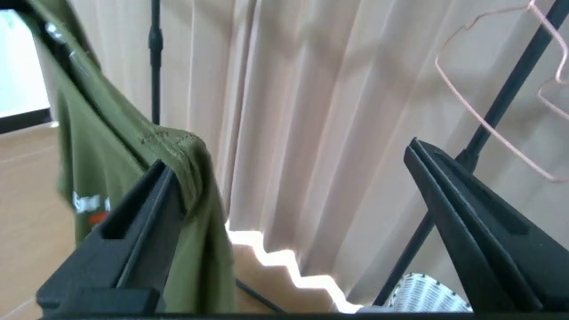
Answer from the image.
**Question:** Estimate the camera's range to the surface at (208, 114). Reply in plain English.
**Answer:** 96.7 centimetres, roughly.

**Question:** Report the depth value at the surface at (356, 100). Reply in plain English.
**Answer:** I'd say 78.5 centimetres.

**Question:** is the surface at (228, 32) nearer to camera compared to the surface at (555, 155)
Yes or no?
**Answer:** no

